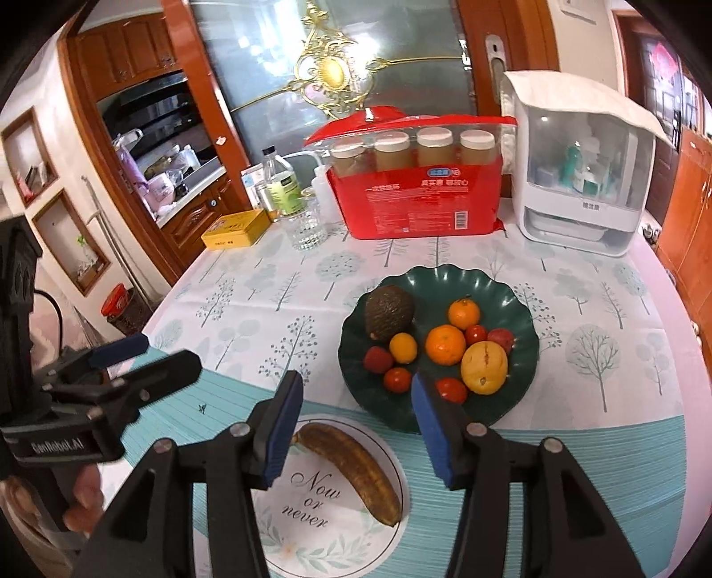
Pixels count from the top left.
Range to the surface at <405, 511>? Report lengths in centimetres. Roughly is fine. 21 centimetres.
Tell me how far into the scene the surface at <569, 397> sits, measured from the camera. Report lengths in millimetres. 229 millimetres.
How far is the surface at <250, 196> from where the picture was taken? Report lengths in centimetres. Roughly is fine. 68 centimetres.
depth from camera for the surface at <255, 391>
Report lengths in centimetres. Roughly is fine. 34 centimetres.
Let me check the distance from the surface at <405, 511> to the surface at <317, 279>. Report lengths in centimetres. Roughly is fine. 37 centimetres.
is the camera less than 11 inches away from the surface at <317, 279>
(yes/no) No.
